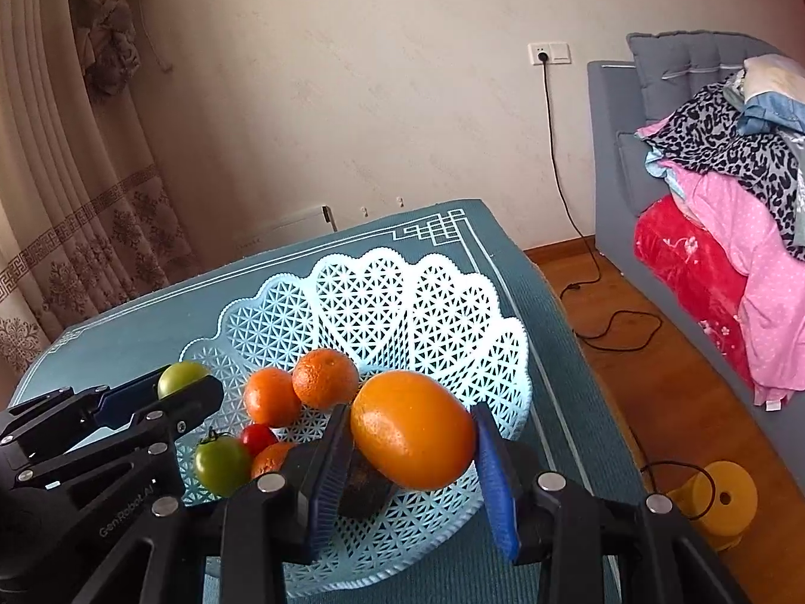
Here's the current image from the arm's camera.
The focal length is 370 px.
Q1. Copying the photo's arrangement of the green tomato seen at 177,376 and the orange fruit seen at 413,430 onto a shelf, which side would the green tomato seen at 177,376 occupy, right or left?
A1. left

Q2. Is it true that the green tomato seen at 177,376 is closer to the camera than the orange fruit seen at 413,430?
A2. no

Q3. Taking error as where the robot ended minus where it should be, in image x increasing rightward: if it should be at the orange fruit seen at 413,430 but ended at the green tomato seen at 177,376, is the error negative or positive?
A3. negative

